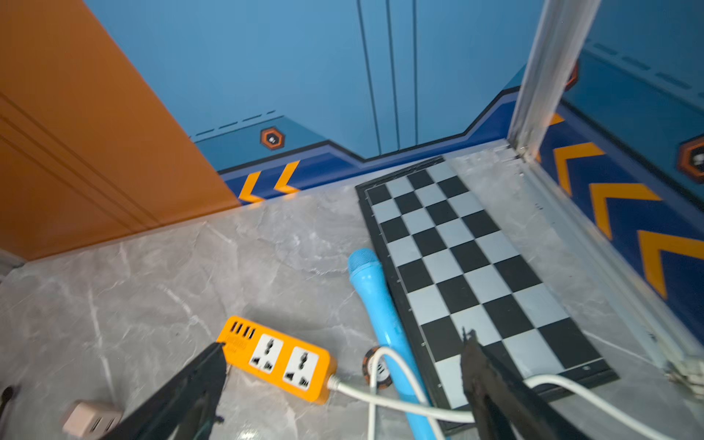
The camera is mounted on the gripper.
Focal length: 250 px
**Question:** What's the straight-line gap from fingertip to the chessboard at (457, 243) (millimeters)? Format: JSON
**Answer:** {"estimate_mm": 269}

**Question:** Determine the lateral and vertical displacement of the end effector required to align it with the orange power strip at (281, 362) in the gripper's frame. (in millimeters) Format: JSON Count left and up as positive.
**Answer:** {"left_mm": 76, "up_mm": -188}

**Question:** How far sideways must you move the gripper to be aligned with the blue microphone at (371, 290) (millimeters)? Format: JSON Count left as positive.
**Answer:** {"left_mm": -32}

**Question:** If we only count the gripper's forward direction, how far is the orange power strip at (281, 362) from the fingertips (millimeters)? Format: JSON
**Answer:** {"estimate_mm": 125}

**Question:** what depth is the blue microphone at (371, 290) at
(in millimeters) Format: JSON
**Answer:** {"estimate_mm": 310}

